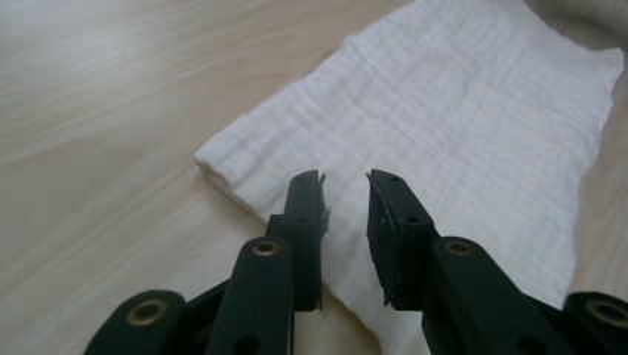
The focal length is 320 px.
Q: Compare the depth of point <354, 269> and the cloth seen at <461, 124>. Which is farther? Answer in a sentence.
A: The farther one is the cloth seen at <461, 124>.
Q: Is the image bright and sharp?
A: No, it's a bit dim and slightly soft.
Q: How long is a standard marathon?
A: A standard marathon is about 42.2 kilometres long.
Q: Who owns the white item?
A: Can't tell from the photo
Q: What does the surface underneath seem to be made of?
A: Wood or wood-look laminate
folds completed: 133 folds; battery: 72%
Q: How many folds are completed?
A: 133 folds
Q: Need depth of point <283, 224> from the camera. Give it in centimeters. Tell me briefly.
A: 7.7 centimeters.
